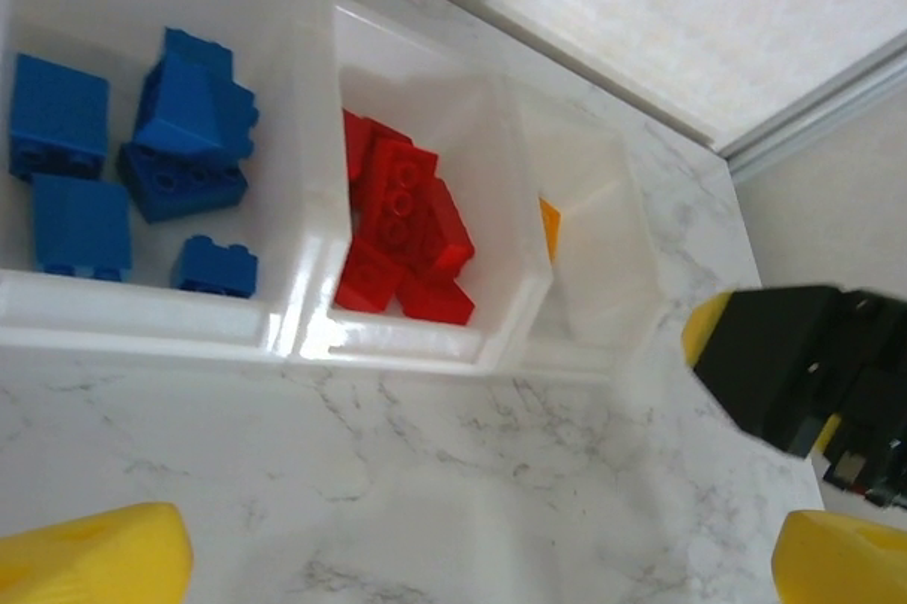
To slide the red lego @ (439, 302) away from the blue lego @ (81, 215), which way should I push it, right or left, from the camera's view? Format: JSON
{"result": "right"}
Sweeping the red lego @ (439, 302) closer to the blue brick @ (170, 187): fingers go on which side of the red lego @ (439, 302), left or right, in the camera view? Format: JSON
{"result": "right"}
